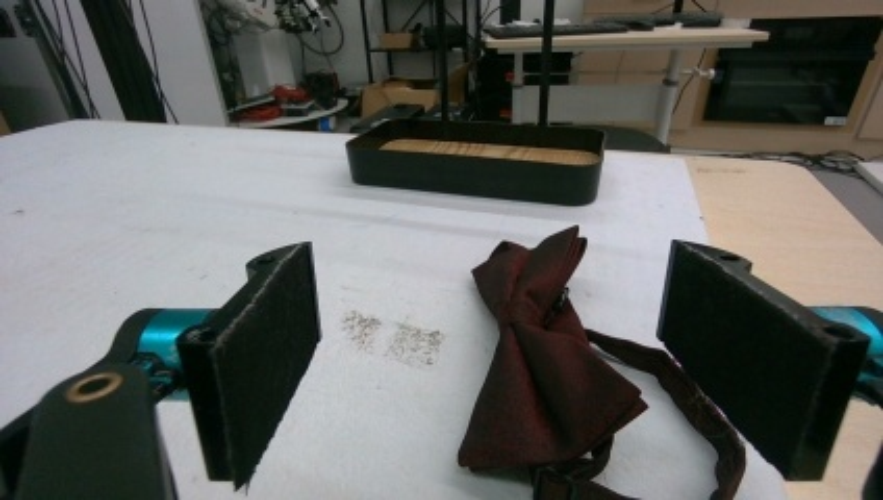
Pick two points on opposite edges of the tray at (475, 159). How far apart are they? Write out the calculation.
Real size: about 18.8 cm
Edge pixels: (348, 154), (599, 168)
Apparent size = sqrt((599 - 348)^2 + (168 - 154)^2) = 251 px
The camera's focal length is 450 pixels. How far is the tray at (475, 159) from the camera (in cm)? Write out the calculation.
Distance from the camera = focal length * real size / apparent size = 450 * 18.8 / 251 = 33.7 cm
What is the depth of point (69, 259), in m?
0.28
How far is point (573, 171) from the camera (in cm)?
30.7
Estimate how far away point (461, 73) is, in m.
2.78
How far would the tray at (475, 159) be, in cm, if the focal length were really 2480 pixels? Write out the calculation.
Distance from the camera = focal length * real size / apparent size = 2480 * 18.8 / 251 = 185.8 cm
